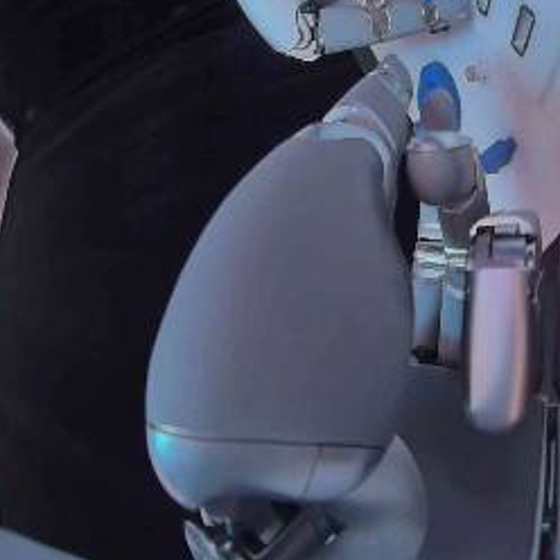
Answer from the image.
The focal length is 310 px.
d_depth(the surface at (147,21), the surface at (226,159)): 0.380 meters
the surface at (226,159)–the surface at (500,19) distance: 0.763 meters
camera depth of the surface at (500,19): 0.112 meters
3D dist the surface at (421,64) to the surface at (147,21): 1.460 meters
